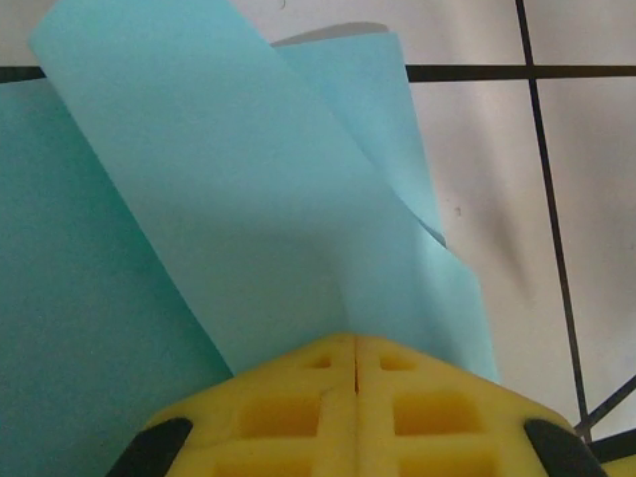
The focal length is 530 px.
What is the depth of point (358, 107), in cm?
10.6
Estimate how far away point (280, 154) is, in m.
0.087
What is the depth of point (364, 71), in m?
0.108
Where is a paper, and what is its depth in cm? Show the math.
Location: (283, 237)
Endpoints: (170, 274), (342, 126)
Apparent span = √((342 − 170)² + (274 − 126)²) = 227 px
Physical span ≈ 3.8 cm
Distance from the camera = focal length × physical span ÷ apparent span = 530 × 3.8 ÷ 227 = 8.9 cm
